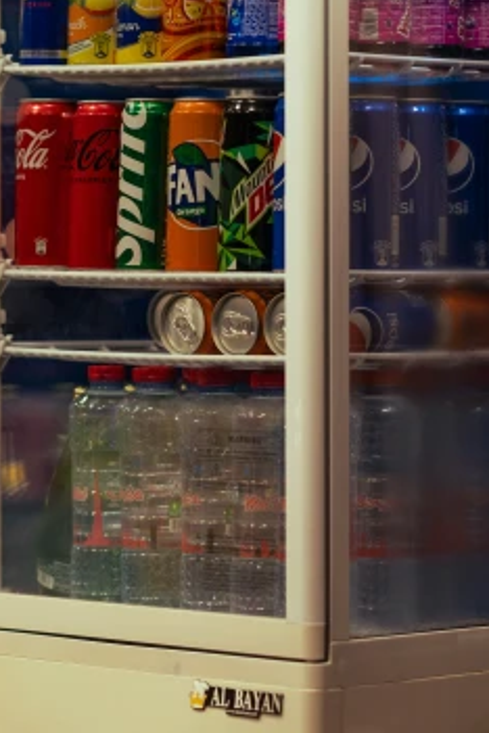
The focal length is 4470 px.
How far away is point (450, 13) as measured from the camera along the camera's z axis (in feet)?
17.0

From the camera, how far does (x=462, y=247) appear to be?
528cm

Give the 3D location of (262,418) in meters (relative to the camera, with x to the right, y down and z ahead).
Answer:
(0.02, 0.06, 5.09)

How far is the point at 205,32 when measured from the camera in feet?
17.1

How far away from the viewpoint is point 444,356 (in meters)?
5.21

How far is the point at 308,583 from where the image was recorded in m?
4.88

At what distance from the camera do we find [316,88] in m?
4.87

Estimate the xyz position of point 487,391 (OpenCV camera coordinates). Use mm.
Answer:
(288, 30, 5304)

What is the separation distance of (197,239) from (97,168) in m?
0.23

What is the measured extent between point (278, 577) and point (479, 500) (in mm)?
337

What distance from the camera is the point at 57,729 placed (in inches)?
207

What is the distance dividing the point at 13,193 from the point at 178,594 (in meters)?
0.60

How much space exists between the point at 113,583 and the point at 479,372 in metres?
0.50

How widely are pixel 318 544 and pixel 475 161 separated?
0.62 meters

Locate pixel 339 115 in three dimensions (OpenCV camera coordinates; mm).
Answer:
(104, -274, 4898)

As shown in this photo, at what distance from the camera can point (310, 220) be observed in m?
4.88

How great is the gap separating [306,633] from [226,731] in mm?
181

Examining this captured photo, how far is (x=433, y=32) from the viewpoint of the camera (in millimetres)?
5166
